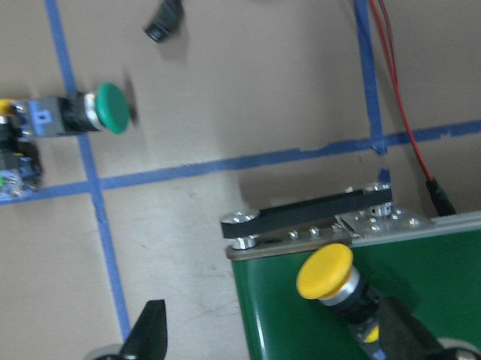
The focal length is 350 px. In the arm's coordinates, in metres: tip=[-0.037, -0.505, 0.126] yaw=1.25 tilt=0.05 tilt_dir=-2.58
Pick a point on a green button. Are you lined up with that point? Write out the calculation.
Green button: pixel (110, 103)
Spot straight below the gripper: (266, 262)
Offset right in the image ≈ -0.111 m
Offset up in the image ≈ 0.109 m
Image right, in the arm's axes = (cos(yaw), sin(yaw)) = (cos(1.25), sin(1.25)) = (0.315, 0.949)
Image up, in the arm's axes = (-sin(yaw), cos(yaw)) = (-0.949, 0.315)
Move = offset right * image right + offset up * image up = -0.111 * (0.315, 0.949) + 0.109 * (-0.949, 0.315) = (-0.138, -0.071) m
Target = tip + move = (-0.037, -0.505) + (-0.138, -0.071) = (-0.175, -0.576) m
Length of the move = sqrt((-0.138)^2 + (-0.071)^2) = 0.155 m
Lined up (within 0.02 m)? 0.155 >= 0.02, so no
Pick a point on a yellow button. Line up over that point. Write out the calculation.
Yellow button: pixel (325, 271)
Spot straight below the gripper: (266, 262)
Offset right in the image ≈ 0.034 m
Offset up in the image ≈ -0.001 m
Image right, in the arm's axes = (cos(yaw), sin(yaw)) = (cos(1.25), sin(1.25)) = (0.315, 0.949)
Image up, in the arm's axes = (-sin(yaw), cos(yaw)) = (-0.949, 0.315)
Move = offset right * image right + offset up * image up = 0.034 * (0.315, 0.949) + (-0.001) * (-0.949, 0.315) = (0.012, 0.032) m
Target = tip + move = (-0.037, -0.505) + (0.012, 0.032) = (-0.025, -0.473) m
Length of the move = sqrt(0.012^2 + 0.032^2) = 0.034 m
Already lined up (within 0.02 m)? 0.034 >= 0.02, so no
